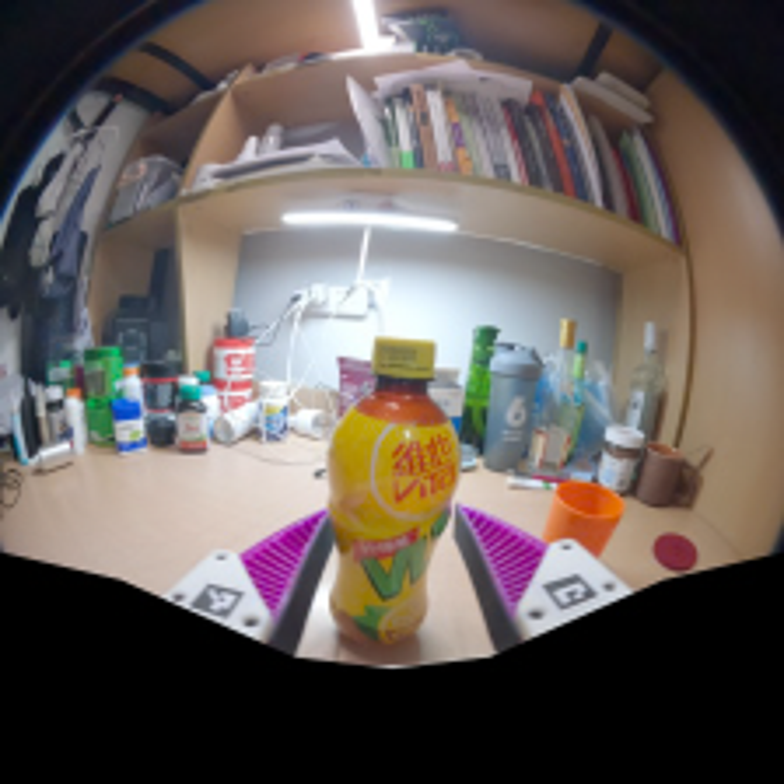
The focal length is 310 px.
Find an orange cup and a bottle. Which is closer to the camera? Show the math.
Orange cup: pixel (582, 519), depth ≈ 19.3 cm
Bottle: pixel (393, 470), depth ≈ 12.3 cm
Compare the depths: 12.3 < 19.3
Closer to the camera: bottle
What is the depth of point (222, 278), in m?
0.608
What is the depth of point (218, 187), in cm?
37.5
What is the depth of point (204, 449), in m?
0.442
